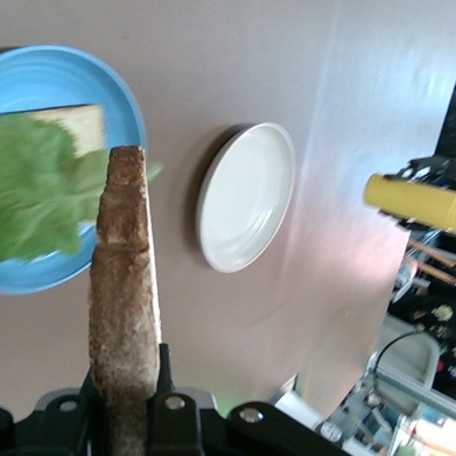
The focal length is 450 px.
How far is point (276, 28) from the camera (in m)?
0.570
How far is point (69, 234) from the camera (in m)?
0.372
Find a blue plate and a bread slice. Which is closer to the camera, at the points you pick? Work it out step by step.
Blue plate: at (40, 77), depth ≈ 35.0 cm
Bread slice: at (124, 296), depth ≈ 12.1 cm
Depths: 12.1 < 35.0
Answer: bread slice
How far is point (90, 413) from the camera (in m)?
0.116
